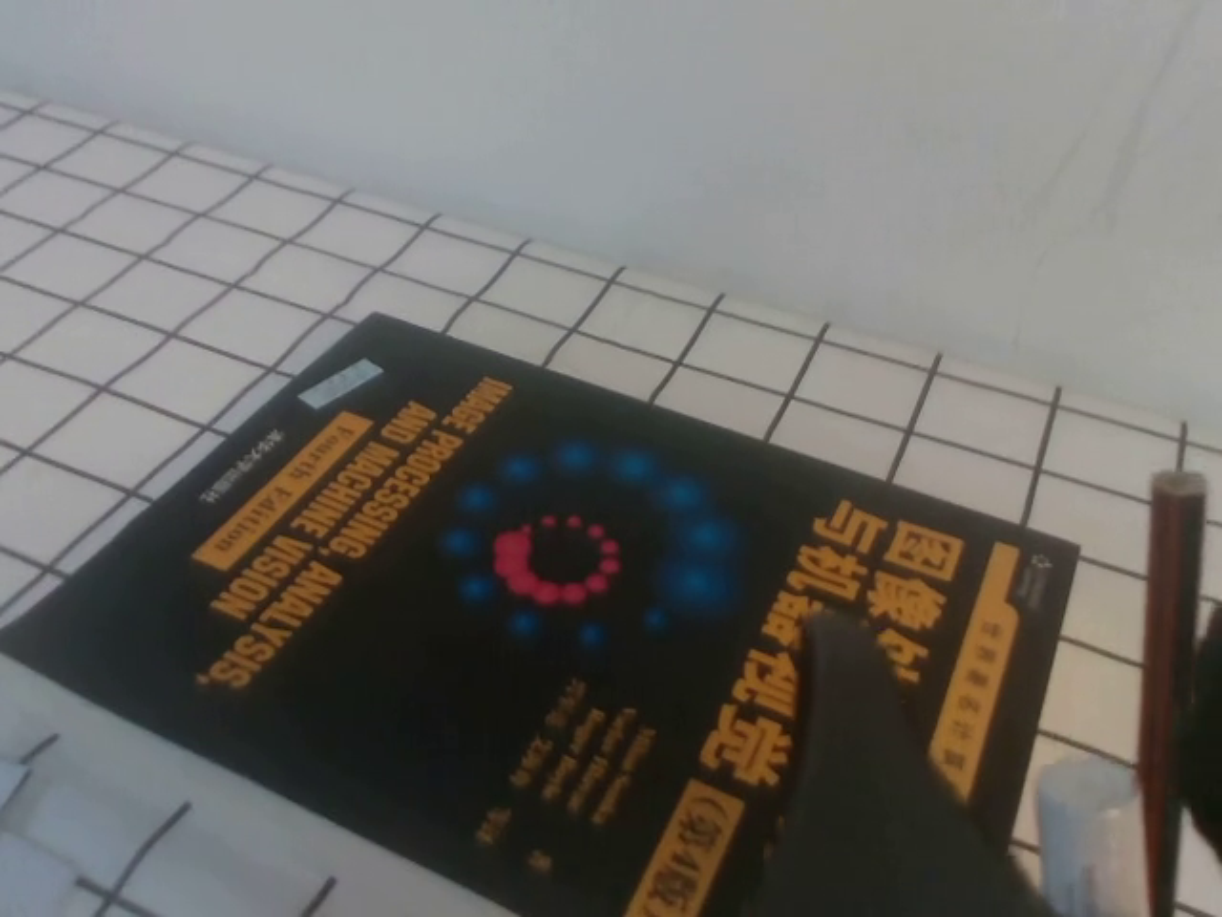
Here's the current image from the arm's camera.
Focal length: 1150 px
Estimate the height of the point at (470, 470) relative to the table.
0.032 metres
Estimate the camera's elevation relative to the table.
0.287 metres
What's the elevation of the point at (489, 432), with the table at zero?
0.032 metres
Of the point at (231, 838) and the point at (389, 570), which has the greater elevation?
the point at (389, 570)
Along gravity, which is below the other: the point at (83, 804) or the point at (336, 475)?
the point at (83, 804)
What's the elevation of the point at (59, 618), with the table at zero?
0.034 metres
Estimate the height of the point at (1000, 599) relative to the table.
0.032 metres
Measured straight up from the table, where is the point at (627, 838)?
0.032 metres
